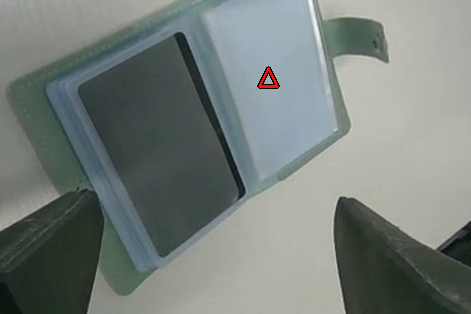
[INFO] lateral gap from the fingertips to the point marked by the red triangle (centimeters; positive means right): +2.1
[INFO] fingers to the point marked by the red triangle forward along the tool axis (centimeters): 11.3
